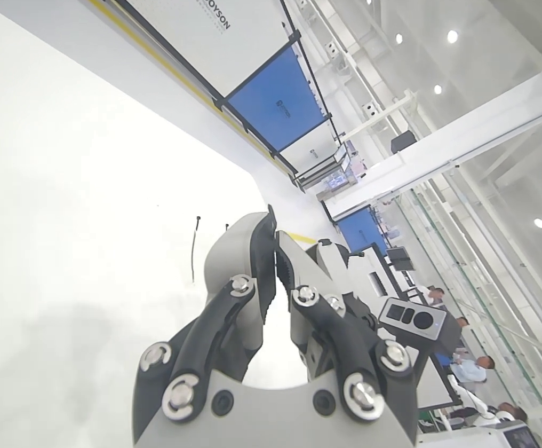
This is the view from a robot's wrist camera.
* **point (393, 68) z-depth:** 4970 millimeters.
* **point (265, 21) range from camera:** 1870 millimeters.
* **3D dist point (265, 21) to point (340, 332):** 2389 millimeters.
